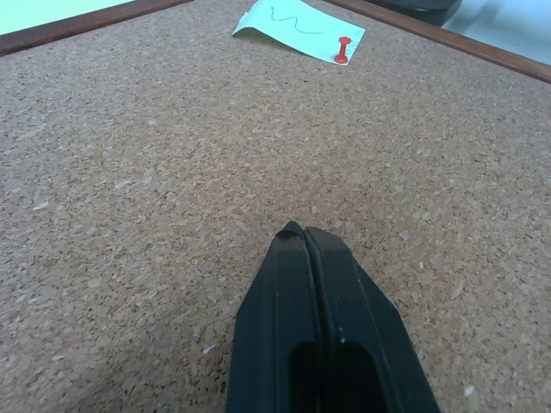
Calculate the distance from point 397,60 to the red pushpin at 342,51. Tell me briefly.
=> Best guess: 3.2 centimeters.
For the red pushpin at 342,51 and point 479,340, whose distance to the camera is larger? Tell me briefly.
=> Farther: the red pushpin at 342,51
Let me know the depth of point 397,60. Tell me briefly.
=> Somewhere near 19.4 centimeters.
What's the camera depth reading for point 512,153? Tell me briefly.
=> Close to 14.7 centimeters.
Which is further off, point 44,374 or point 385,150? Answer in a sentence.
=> Point 385,150 is further.
